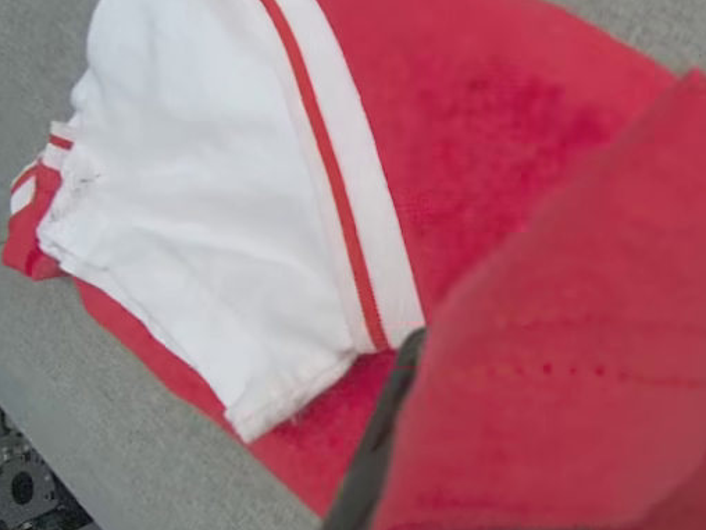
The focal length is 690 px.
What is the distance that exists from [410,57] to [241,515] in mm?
152

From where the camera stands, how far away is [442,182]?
0.169m

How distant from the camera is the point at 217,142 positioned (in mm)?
197

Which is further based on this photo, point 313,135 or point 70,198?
point 70,198

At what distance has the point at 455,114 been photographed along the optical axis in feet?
0.557

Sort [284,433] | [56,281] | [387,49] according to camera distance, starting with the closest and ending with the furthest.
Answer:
[387,49], [284,433], [56,281]

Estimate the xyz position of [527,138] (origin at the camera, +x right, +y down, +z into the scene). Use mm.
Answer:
(42, -31, 164)

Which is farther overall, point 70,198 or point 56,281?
point 56,281

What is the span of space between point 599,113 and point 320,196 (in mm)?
72

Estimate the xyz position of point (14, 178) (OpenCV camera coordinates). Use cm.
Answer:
(-13.3, -3.4, 28.5)

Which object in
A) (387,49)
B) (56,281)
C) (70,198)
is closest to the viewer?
(387,49)

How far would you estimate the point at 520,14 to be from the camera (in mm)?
172

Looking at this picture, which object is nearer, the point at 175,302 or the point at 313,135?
the point at 313,135

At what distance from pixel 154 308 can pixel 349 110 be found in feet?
0.275

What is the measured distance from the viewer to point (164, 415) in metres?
0.242

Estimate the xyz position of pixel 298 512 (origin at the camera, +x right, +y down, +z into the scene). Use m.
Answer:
(-0.017, 0.077, 0.212)

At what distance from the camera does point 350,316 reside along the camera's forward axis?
17.3 centimetres

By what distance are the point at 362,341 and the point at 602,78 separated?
8.7 centimetres

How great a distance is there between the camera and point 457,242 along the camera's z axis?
0.166 metres

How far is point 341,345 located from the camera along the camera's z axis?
178mm

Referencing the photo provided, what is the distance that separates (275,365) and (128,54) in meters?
0.104

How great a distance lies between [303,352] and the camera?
0.600 feet

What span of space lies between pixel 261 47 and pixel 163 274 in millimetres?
71
